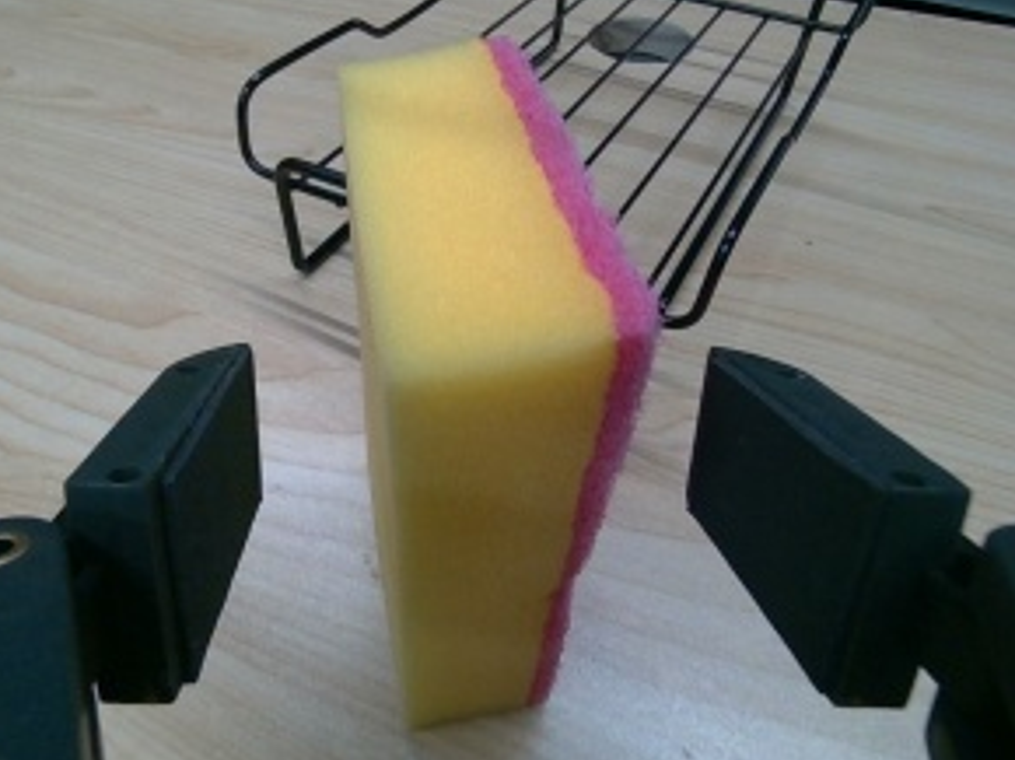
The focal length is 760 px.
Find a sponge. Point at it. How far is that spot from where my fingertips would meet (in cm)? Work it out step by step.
Where the fingertips would meet: at (475, 418), depth ≈ 11.2 cm
Sponge: at (505, 299), depth ≈ 8.1 cm
Ahead = object depth − fingertip depth = 8.1 − 11.2 = -3.1 cm
Right of the fingertips ≈ 0.1 cm
Down from the fingertips ≈ -1.4 cm
Distance = √(ahead² + right² + down²) = √((-3.1)² + 0.1² + (-1.4)²) = 3.4 cm
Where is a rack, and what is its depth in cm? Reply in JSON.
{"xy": [687, 71], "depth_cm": 33.9}
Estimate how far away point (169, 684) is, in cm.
7.3
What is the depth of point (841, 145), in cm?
29.6
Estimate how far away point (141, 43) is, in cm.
37.5
